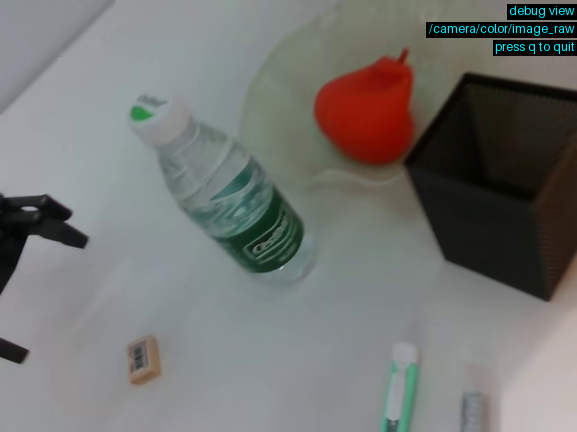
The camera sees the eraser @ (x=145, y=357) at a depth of 16.4 inches.
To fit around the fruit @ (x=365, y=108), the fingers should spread 2.7 inches.
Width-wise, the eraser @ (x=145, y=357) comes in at 0.9 inches.
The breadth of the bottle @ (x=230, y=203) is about 2.2 inches.
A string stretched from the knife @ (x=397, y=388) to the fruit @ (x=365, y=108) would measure 7.9 inches.
